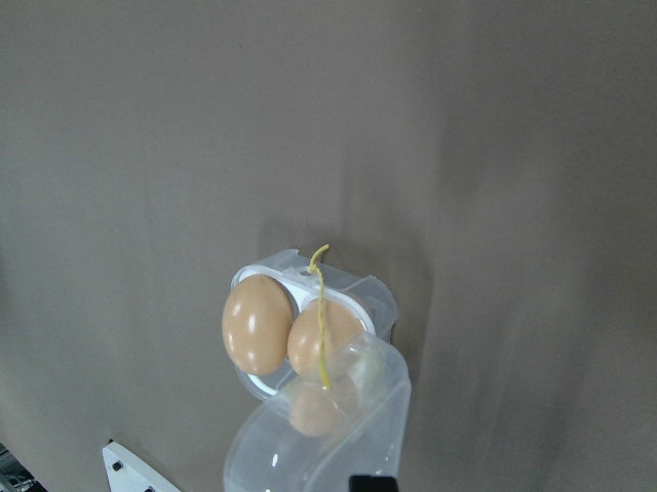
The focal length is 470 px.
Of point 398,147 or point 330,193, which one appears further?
point 330,193

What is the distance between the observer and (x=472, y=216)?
0.236 m

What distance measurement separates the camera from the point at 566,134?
0.656 ft

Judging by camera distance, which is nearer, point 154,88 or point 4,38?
point 154,88

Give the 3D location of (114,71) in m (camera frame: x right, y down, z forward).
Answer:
(-0.162, -0.131, 0.357)

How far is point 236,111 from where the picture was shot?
30.1 cm

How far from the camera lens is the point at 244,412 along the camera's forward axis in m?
0.415

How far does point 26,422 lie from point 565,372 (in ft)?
3.055

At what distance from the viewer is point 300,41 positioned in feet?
0.846

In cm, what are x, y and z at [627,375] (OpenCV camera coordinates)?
(13.8, 6.1, 21.9)

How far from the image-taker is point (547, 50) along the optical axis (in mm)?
193

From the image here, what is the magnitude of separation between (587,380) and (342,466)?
0.432 ft

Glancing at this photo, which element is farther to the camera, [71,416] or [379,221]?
[71,416]

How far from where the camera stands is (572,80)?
19.2 centimetres

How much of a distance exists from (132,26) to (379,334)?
0.883 ft

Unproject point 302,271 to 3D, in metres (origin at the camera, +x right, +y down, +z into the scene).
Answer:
(-0.016, 0.016, 0.280)

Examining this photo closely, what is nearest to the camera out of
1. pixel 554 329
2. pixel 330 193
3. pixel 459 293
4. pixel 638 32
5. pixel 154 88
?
pixel 638 32

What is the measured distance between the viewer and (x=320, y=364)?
0.213 metres

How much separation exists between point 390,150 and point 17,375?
0.796 metres

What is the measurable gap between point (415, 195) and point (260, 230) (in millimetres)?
121

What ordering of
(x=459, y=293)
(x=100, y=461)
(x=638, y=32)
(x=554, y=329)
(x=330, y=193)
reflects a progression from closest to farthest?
1. (x=638, y=32)
2. (x=554, y=329)
3. (x=459, y=293)
4. (x=330, y=193)
5. (x=100, y=461)

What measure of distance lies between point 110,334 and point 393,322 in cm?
36.6

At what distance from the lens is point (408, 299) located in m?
0.275
